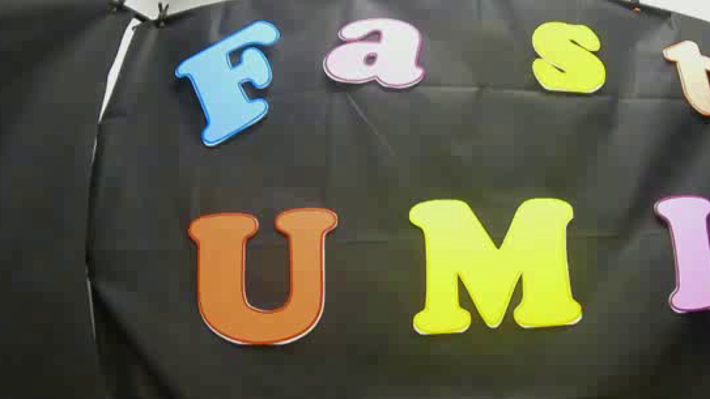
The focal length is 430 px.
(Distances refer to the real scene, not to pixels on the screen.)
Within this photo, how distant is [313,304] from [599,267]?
1.774ft

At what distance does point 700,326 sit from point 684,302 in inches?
2.79

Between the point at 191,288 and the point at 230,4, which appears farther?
the point at 230,4

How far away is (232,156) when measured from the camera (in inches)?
33.53

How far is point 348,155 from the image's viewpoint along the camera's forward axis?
809mm

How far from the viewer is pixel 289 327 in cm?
72.8

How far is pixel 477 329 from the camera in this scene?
0.676 meters

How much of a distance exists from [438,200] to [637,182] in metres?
0.410

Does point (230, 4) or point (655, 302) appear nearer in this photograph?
point (655, 302)

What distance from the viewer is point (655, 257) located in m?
0.655

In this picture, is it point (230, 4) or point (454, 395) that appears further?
point (230, 4)

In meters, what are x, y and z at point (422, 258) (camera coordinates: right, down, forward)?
(0.120, 0.118, 0.728)

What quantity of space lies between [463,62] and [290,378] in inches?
31.23

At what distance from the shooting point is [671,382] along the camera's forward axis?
57.1 centimetres

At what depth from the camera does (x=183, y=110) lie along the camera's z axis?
2.990ft

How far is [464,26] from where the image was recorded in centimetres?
86.3

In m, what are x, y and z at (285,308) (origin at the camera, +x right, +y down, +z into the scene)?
(-0.132, 0.219, 0.740)

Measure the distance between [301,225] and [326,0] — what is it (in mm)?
630

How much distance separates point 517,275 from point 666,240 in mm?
333

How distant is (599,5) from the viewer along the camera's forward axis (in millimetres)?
824

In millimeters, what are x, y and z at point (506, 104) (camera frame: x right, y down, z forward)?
(290, -230, 791)
